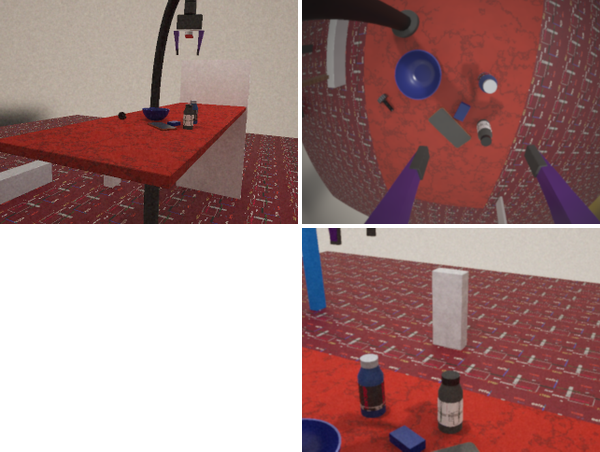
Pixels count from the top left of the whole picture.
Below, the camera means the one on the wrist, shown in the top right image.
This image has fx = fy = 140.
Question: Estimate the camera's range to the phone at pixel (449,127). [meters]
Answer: 0.452 m.

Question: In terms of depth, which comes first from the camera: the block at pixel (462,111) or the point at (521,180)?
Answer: Should be the block at pixel (462,111).

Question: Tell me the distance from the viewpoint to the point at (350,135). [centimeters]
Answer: 167.9 cm.

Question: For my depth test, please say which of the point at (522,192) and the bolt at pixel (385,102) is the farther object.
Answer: The point at (522,192) is further.

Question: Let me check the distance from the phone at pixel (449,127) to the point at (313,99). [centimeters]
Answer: About 271.9 cm.

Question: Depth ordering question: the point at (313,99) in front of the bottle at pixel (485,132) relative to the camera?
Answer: No.

